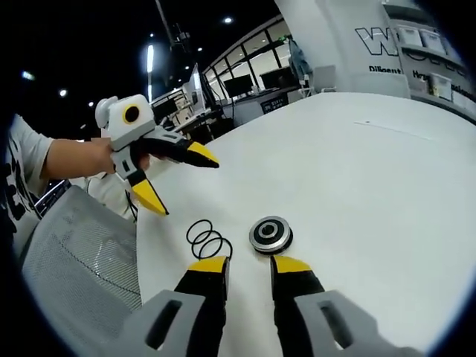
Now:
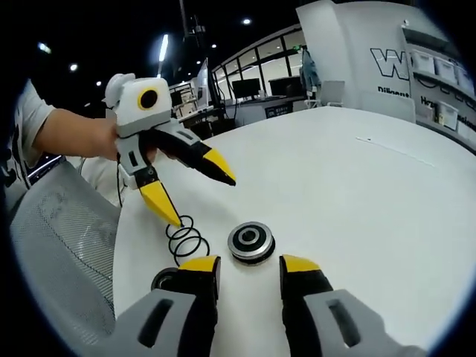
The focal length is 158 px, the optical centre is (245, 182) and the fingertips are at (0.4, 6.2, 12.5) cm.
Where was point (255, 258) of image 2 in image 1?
[276, 250]
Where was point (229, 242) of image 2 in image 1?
[250, 238]
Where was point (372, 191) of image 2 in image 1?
[375, 173]
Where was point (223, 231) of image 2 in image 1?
[242, 229]
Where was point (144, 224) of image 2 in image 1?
[160, 233]
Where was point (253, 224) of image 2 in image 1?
[271, 219]
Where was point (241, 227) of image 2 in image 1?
[260, 222]
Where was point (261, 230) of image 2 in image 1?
[279, 223]
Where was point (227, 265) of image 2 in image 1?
[249, 259]
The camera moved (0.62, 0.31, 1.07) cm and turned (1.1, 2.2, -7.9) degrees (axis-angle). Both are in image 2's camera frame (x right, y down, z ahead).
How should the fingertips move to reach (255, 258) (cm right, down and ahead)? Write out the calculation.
In image 1: (276, 250)
Lens distortion: small
Without the rotation = (276, 250) rotated by (-1.1, -2.2, 7.9) degrees = (260, 256)
Shift in x = 260 - 255 = 5 px, too small to triangulate
Estimated depth ≈ 12.4 cm
Right of the camera ≈ 0.9 cm
Down from the camera ≈ 6.6 cm
Offset = (right, down, depth) - fingertips = (0.9, 6.6, 12.4) - (0.4, 6.2, 12.5) = (0.5, 0.4, -0.1) cm
Is that point where the fingertips would close? yes
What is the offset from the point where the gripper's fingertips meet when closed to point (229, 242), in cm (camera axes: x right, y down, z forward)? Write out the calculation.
In image 1: (250, 238)
Lens distortion: small
Without the rotation = (250, 238) rotated by (-1.1, -2.2, 7.9) degrees = (236, 241)
Shift in x = 236 - 229 = 7 px, too small to triangulate
Estimated depth ≈ 13.6 cm
Right of the camera ≈ -1.4 cm
Down from the camera ≈ 5.5 cm
Offset = (right, down, depth) - fingertips = (-1.4, 5.5, 13.6) - (0.4, 6.2, 12.5) = (-1.8, -0.7, 1.1) cm
Is that point where the fingertips would close? maybe
